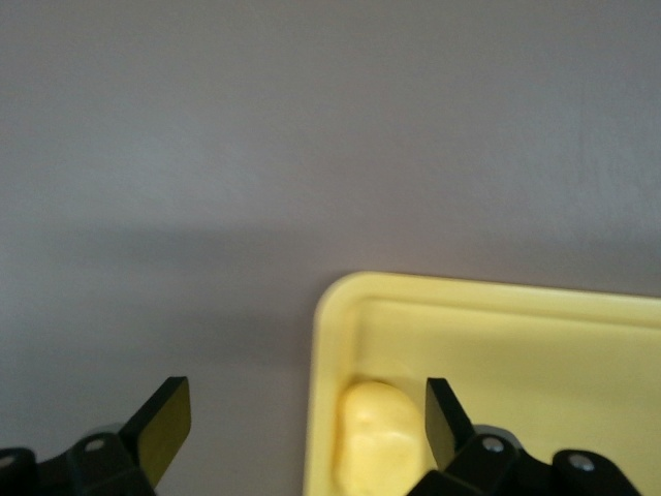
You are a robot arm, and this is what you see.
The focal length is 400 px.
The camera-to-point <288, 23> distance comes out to 28 centimeters.
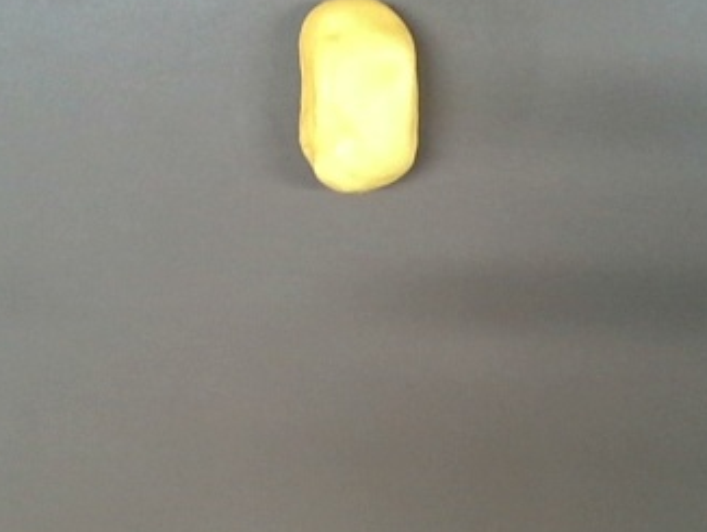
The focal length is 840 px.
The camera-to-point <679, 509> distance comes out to 47 centimeters.
